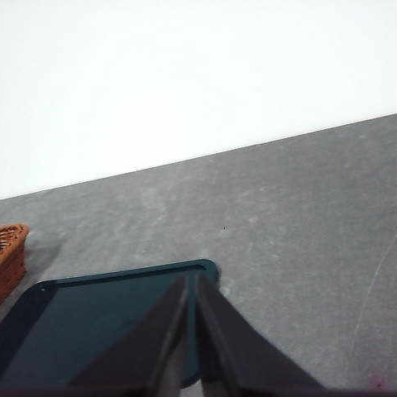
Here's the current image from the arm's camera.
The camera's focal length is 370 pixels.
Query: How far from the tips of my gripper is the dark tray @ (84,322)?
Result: 33.8cm
